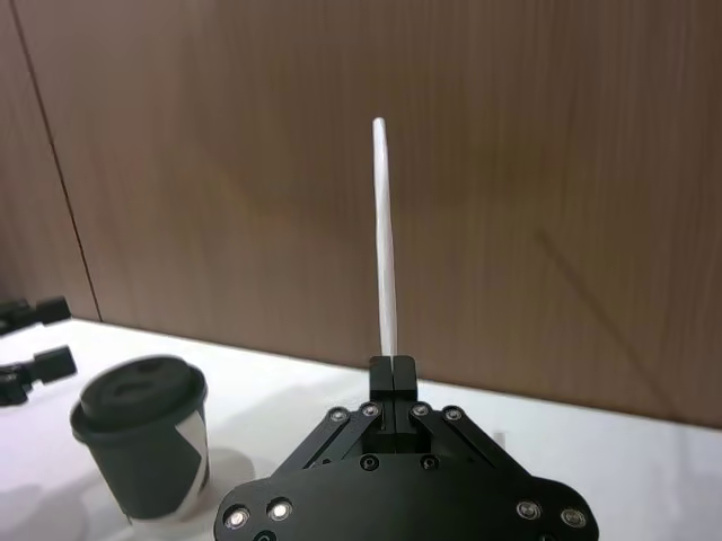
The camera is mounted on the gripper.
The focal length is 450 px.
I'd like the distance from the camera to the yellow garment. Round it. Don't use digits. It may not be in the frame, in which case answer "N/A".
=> N/A
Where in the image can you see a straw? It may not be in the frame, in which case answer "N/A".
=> <386, 249>
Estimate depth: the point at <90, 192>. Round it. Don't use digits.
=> Twenty-three inches.
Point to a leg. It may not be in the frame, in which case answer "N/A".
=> N/A
